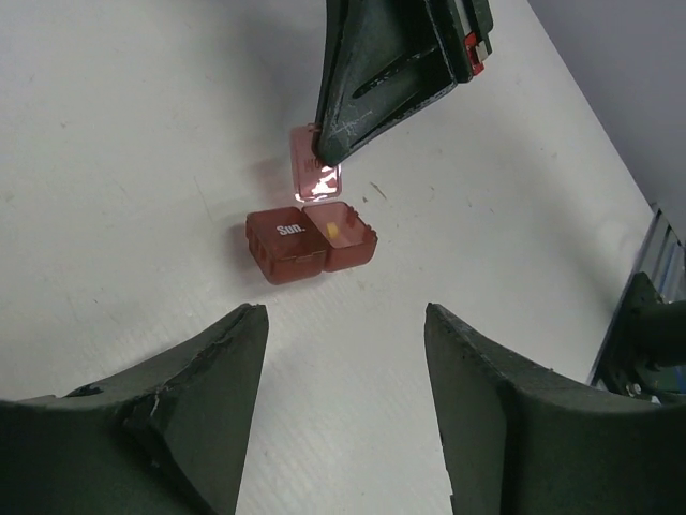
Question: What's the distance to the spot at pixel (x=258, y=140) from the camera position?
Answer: ~0.244 m

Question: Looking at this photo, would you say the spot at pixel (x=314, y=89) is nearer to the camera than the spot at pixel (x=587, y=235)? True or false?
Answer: true

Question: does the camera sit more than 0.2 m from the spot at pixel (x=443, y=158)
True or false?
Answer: true

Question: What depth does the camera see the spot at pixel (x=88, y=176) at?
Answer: ~0.184 m

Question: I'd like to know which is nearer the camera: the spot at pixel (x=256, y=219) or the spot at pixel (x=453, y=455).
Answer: the spot at pixel (x=453, y=455)

